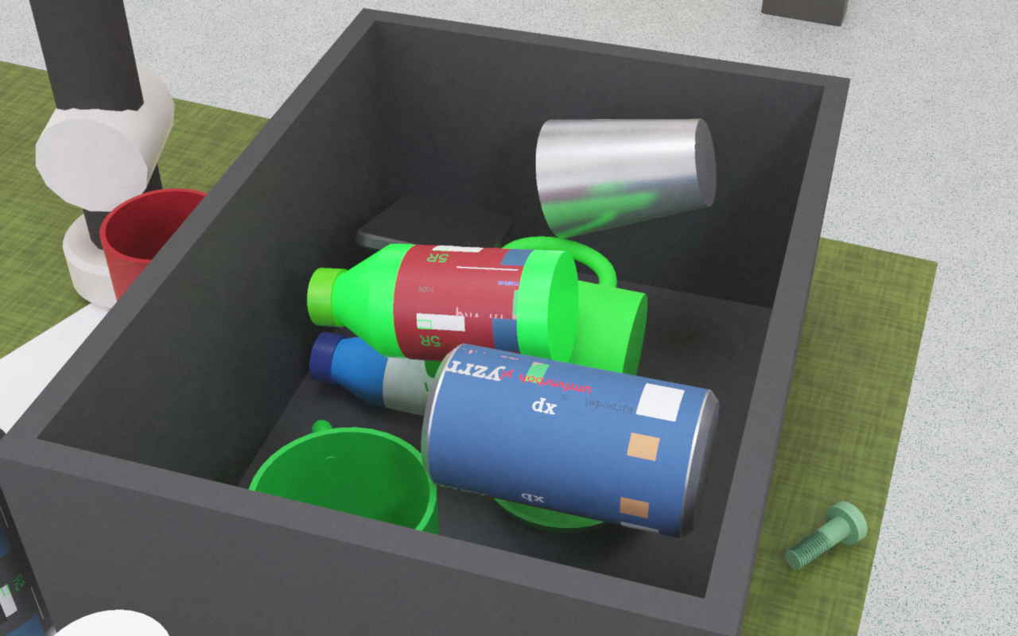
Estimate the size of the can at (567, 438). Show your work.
Real span ≈ 12.5 cm
Edge pixels: (426, 410), (710, 467)
Apparent span = √((710 - 426)² + (467 - 410)²) = 290 px
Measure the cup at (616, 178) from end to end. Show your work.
Real span ≈ 10.0 cm
Edge pixels: (537, 178), (716, 178)
Apparent span = 716 - 537 = 179 px
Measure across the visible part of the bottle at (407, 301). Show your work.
Real span ≈ 13.7 cm
Edge pixels: (307, 297), (577, 309)
Apparent span = √((577 - 307)² + (309 - 297)²) = 270 px
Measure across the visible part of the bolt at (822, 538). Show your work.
Real span ≈ 4.9 cm
Edge pixels: (787, 562), (861, 513)
Apparent span = √((861 - 787)² + (562 - 513)²) = 89 px
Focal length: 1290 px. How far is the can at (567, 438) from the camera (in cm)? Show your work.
Depth = focal length × real span / apparent span = 1290 × 12.5 / 290 = 55.6 cm
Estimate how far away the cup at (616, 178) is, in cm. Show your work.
Depth = focal length × real span / apparent span = 1290 × 10.0 / 179 = 72.1 cm
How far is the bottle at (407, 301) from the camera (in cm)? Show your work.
Depth = focal length × real span / apparent span = 1290 × 13.7 / 270 = 65.5 cm
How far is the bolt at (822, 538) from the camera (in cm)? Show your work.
Depth = focal length × real span / apparent span = 1290 × 4.9 / 89 = 71.0 cm
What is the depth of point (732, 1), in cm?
254.0
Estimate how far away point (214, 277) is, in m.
0.651
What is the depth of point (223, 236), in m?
0.652
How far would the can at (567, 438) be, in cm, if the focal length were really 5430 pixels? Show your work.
Depth = focal length × real span / apparent span = 5430 × 12.5 / 290 = 234.1 cm
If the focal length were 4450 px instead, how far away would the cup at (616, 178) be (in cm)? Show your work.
Depth = focal length × real span / apparent span = 4450 × 10.0 / 179 = 248.6 cm
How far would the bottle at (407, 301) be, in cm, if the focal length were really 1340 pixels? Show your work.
Depth = focal length × real span / apparent span = 1340 × 13.7 / 270 = 68.0 cm
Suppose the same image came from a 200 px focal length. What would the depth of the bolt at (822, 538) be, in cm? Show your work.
Depth = focal length × real span / apparent span = 200 × 4.9 / 89 = 11.0 cm
